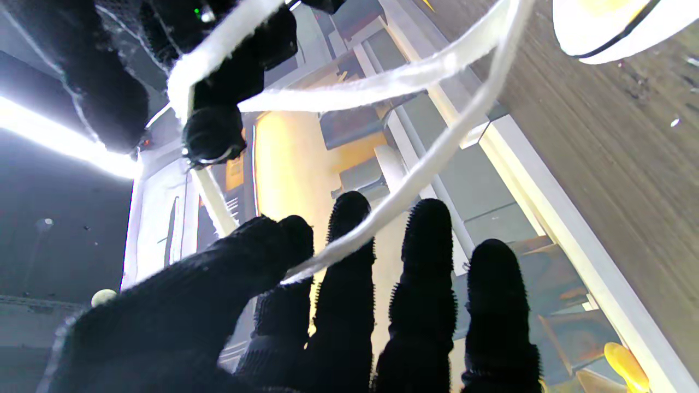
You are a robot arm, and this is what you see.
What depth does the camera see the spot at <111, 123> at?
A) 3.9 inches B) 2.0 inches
A) 3.9 inches
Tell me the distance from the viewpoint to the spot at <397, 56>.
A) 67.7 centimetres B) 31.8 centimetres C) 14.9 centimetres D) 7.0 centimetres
A) 67.7 centimetres
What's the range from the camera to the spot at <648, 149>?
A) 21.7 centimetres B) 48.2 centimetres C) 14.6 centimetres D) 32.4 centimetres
A) 21.7 centimetres
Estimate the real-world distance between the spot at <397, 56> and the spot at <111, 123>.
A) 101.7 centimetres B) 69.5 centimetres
B) 69.5 centimetres
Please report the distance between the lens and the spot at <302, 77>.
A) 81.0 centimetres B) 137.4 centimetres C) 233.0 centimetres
A) 81.0 centimetres
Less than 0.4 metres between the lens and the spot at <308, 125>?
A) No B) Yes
A) No
